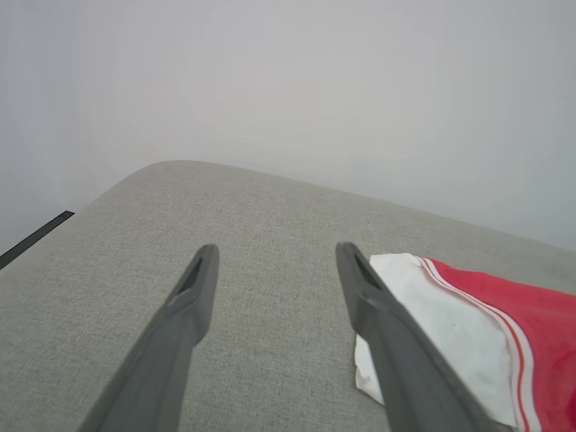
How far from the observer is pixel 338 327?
0.772ft

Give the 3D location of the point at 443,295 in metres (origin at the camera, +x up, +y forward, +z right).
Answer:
(-0.069, 0.260, 0.135)

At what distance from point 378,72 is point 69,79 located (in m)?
0.597

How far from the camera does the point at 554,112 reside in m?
0.496

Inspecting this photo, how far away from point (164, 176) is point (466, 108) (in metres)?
0.510

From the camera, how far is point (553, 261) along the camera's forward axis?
0.359m

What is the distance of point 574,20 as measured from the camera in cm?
42.5

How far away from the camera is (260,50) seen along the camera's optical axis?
1.616ft

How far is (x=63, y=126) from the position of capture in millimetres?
620

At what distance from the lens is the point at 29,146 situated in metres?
0.614

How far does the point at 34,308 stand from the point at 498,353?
354 millimetres

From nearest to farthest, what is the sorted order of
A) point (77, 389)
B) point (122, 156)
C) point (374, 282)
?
point (374, 282)
point (77, 389)
point (122, 156)

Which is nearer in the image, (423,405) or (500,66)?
(423,405)

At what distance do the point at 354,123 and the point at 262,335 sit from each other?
438mm

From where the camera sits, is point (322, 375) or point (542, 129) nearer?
point (322, 375)

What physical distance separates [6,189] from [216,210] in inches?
22.80

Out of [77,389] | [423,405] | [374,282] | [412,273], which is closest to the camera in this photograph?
[423,405]

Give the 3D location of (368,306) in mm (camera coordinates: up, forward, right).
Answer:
(-23, 77, 21)

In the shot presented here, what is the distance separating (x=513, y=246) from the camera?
0.373 metres

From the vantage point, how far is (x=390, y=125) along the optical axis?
539 millimetres

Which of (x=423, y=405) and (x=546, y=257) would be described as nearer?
(x=423, y=405)

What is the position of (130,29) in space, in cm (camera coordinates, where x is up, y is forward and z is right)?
(33.0, 49.5, -27.8)

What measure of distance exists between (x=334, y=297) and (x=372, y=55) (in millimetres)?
414
